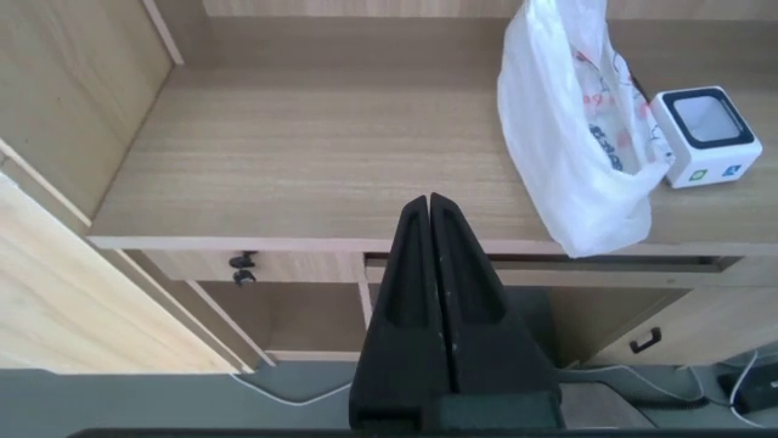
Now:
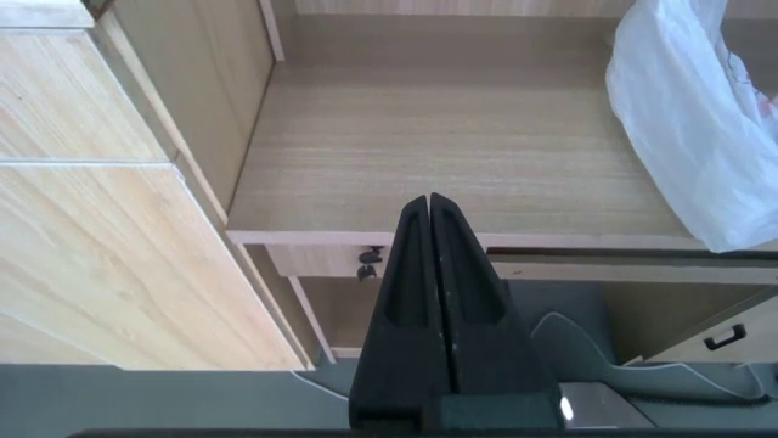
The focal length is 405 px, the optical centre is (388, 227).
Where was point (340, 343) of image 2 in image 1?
[276, 346]
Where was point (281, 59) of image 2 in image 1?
[179, 62]
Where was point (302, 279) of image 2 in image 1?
[201, 283]
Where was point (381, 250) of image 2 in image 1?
[253, 255]
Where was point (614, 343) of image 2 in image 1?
[555, 347]
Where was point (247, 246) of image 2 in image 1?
[126, 251]
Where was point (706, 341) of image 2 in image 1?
[631, 344]
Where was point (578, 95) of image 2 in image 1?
[473, 98]
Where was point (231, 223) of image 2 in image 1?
[94, 228]
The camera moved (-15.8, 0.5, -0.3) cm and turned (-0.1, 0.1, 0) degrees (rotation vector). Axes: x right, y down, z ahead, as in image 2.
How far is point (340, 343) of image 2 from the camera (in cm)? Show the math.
Match in image 1: (276, 346)
Lens distortion: small
With the camera's turn undone = (276, 346) rotated by (0.1, -0.1, 0) degrees = (275, 345)
Parallax in x = 275 − 340 = -65 px
Pixels from centre = 275 − 388 = -113 px
Depth = (focal length × move right − pixels from centre × move ahead) / parallax = (405 × (-15.8) − (-113) × (-0.3)) / (-65) = (-6399 − 33.9) / (-65) = -6432.9 / (-65) = 99.0 cm
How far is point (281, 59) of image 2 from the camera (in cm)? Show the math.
Match in image 1: (179, 62)
Lens distortion: small
With the camera's turn undone = (179, 62) rotated by (0.1, -0.1, 0) degrees = (178, 61)
Parallax in x = 178 − 281 = -103 px
Pixels from centre = 178 − 388 = -210 px
Depth = (focal length × move right − pixels from centre × move ahead) / parallax = (405 × (-15.8) − (-210) × (-0.3)) / (-103) = (-6399 − 63) / (-103) = -6462 / (-103) = 62.7 cm
